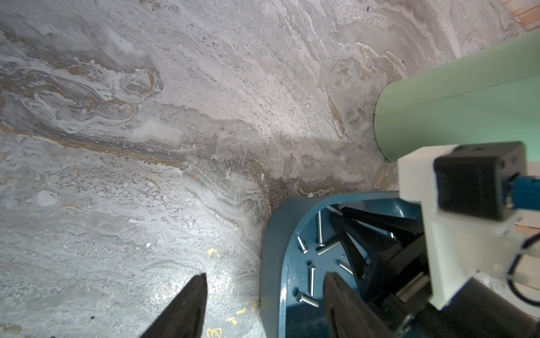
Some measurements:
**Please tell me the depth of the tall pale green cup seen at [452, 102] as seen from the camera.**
16.8 centimetres from the camera.

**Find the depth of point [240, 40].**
About 17.0 centimetres from the camera.

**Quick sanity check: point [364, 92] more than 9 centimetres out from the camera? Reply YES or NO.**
YES

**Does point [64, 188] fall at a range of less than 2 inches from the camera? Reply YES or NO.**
NO

